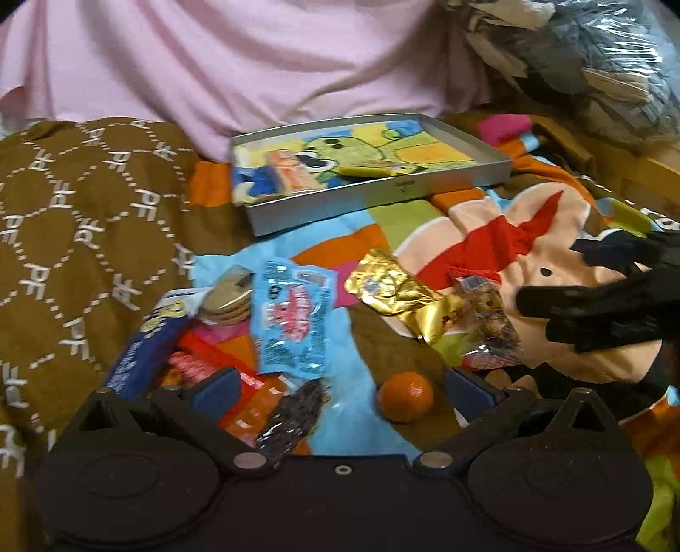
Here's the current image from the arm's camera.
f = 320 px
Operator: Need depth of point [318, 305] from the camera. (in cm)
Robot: about 24 cm
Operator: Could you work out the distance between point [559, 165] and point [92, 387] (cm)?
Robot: about 64 cm
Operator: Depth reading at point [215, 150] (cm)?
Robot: about 42 cm
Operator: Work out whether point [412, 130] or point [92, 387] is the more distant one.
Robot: point [412, 130]
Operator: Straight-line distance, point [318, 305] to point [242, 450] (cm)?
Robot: about 18 cm
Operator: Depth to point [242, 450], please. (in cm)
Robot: about 6 cm
